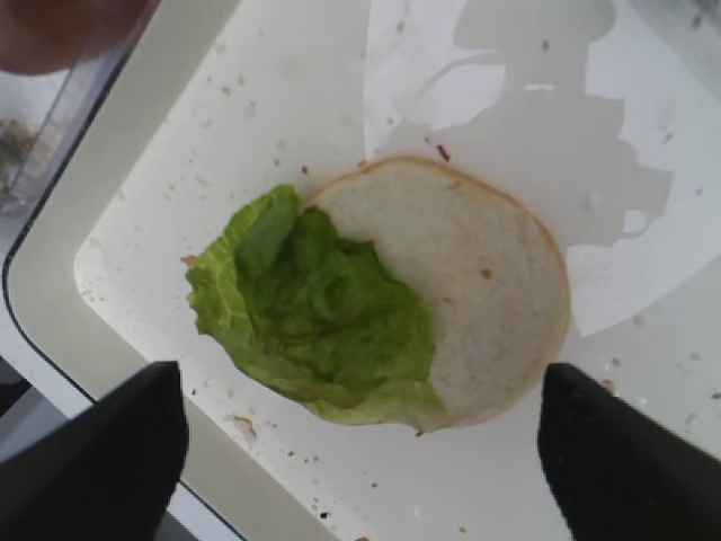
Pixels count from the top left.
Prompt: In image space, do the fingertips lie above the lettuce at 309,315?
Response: nope

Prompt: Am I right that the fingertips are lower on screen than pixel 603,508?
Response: nope

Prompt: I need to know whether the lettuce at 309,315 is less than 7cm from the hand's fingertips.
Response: yep

